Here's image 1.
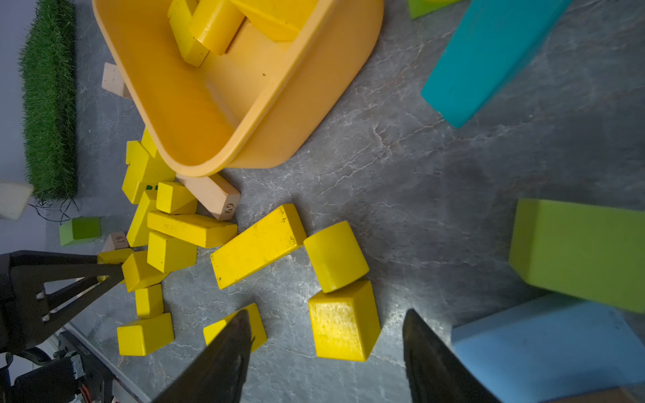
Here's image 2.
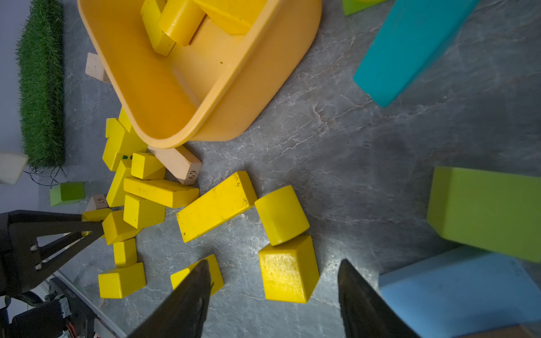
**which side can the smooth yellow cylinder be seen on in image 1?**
Left.

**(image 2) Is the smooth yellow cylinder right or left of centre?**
Left.

